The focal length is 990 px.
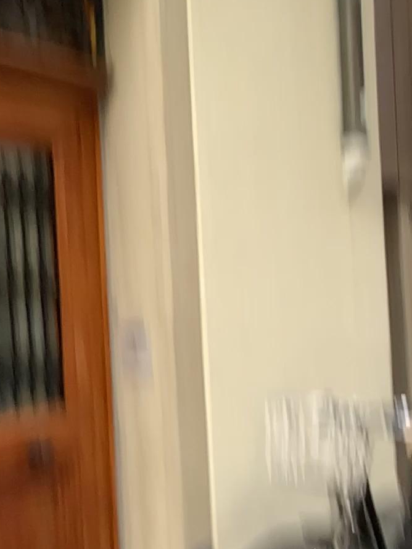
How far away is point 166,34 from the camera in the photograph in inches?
131

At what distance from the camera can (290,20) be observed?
414cm

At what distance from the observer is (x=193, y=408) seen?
3.38 meters

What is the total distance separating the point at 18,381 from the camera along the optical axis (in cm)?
310

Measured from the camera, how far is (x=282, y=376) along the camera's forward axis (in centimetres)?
398

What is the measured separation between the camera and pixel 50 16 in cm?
319

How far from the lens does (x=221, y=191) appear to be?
354cm

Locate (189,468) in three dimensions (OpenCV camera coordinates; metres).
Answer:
(-0.06, 0.66, 3.37)

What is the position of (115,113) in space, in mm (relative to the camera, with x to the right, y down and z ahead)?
(-302, -538, 3290)

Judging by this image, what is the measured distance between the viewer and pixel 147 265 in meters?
3.31

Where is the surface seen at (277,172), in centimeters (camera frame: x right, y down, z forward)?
(28, -40, 396)

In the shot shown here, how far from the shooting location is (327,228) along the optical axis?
4.38m
